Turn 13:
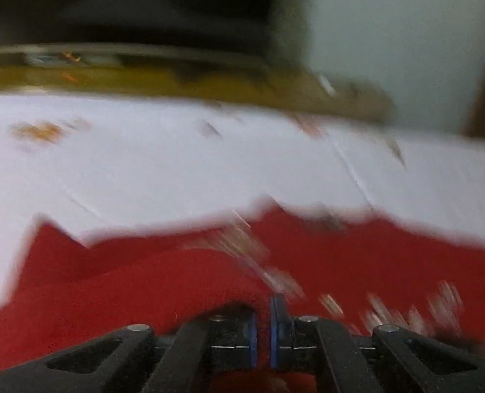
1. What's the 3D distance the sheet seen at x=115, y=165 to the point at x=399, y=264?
296 mm.
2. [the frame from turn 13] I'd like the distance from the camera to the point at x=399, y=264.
306 mm.
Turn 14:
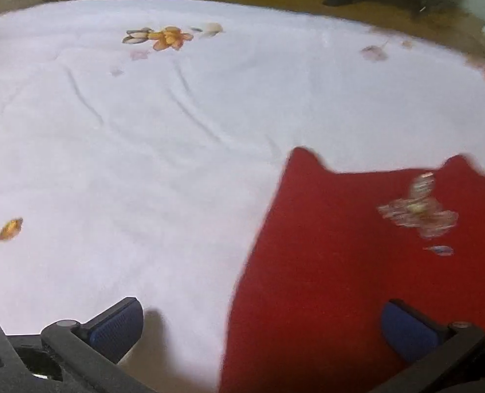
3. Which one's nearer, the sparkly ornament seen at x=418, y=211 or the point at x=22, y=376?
The point at x=22, y=376.
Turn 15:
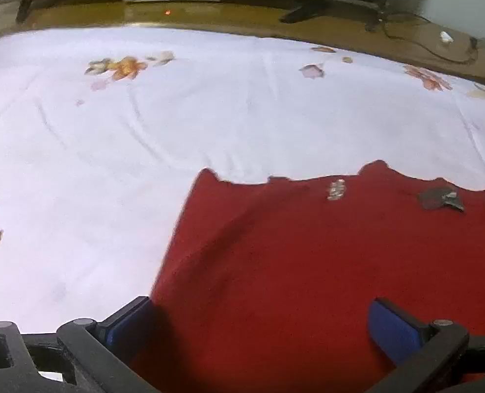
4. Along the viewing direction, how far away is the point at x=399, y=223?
243 mm.
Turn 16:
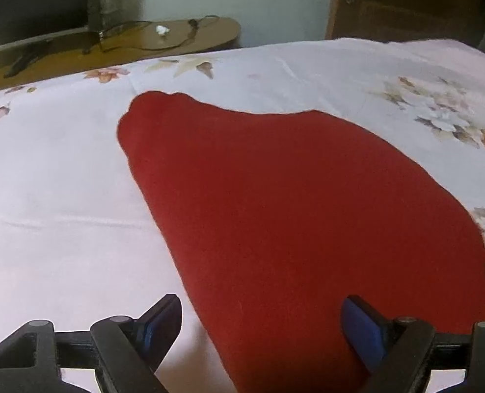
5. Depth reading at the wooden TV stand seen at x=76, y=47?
896 mm.
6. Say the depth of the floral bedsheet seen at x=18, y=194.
288 mm.
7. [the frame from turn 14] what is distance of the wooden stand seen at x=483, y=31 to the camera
756 mm.
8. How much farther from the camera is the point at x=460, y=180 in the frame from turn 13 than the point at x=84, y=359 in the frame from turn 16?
415 mm.
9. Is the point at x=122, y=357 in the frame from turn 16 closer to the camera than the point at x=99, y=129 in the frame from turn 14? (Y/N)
Y.
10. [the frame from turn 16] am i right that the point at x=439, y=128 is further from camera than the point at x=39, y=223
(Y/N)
Y.
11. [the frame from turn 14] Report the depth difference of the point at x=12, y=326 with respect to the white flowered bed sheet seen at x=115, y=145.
-91 mm.
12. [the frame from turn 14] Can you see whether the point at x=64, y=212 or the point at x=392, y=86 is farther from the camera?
The point at x=392, y=86.
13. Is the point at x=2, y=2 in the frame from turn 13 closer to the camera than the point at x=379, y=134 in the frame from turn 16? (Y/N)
N.
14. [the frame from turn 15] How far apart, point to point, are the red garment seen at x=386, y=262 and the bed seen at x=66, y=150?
263 mm.
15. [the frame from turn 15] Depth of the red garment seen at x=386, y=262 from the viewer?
210 mm.
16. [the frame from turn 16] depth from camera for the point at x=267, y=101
462 mm.
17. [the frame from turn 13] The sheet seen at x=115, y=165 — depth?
369 mm.
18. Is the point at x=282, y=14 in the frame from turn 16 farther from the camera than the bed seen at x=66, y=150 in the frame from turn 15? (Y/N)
Y.
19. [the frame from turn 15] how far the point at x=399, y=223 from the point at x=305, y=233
80 mm.
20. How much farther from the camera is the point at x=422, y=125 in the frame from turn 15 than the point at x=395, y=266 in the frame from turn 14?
185 mm.
